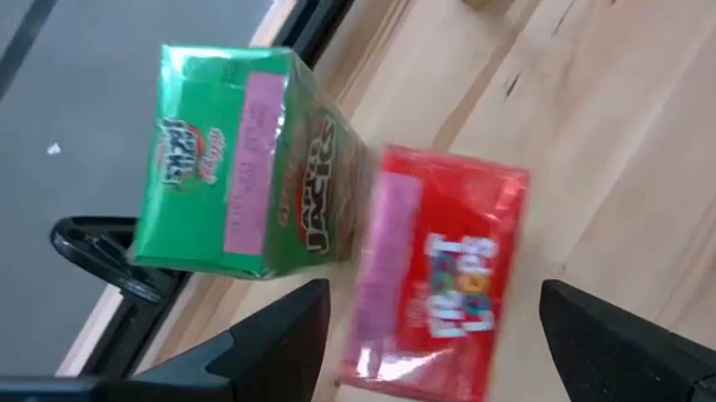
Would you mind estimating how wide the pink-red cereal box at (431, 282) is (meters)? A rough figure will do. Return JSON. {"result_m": 0.04}
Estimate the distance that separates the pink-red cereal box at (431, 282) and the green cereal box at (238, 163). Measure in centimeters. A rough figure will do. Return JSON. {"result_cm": 7}
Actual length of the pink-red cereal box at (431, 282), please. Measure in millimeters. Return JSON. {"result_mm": 72}
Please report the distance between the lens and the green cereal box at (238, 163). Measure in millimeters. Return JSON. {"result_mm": 121}
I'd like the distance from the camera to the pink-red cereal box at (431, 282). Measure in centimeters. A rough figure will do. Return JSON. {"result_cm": 12}
